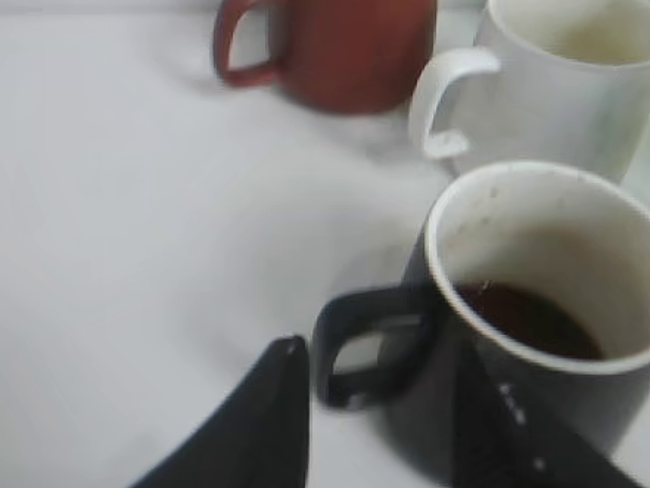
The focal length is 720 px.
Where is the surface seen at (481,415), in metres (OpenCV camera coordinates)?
(0.021, 0.023, 0.099)

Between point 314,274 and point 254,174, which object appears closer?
point 314,274

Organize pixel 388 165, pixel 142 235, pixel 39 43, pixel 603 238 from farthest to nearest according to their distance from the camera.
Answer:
pixel 39 43
pixel 388 165
pixel 142 235
pixel 603 238

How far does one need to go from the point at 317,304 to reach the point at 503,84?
0.402ft

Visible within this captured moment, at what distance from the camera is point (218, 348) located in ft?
0.94

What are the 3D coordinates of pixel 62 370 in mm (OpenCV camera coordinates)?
(-95, 46, 276)

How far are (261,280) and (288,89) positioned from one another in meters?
0.12

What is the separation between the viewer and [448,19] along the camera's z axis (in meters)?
0.46

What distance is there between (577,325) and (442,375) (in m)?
0.07

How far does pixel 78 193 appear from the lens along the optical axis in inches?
13.17

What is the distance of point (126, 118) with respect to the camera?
1.217ft

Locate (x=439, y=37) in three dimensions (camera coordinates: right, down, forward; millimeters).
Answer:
(72, -130, 447)

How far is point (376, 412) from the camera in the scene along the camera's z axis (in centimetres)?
27.2

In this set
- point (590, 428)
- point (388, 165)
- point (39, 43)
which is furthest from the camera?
point (39, 43)

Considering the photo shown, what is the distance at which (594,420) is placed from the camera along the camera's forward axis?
0.689 ft

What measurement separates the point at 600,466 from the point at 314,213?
10.23 inches

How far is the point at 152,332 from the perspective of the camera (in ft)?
0.95

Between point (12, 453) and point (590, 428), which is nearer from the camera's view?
point (590, 428)

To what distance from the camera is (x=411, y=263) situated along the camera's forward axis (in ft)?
0.76

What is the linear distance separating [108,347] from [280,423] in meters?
0.21

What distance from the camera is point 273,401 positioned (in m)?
0.10

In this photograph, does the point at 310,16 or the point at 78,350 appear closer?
the point at 78,350

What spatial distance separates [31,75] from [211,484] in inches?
14.16
